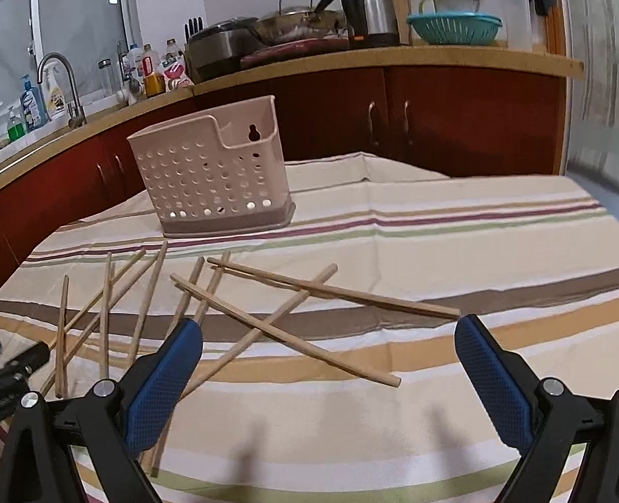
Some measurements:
**Question:** Camera distance of pixel (x=123, y=83)?
**Answer:** 1112mm.

**Question:** Pixel (x=158, y=114) to pixel (x=123, y=83), how far?
**Answer:** 546mm.

**Question:** Is the distance from the camera to pixel (x=580, y=212) greater than the distance to pixel (x=158, y=114)? Write 1 for yes and 0 for no.
**Answer:** 0

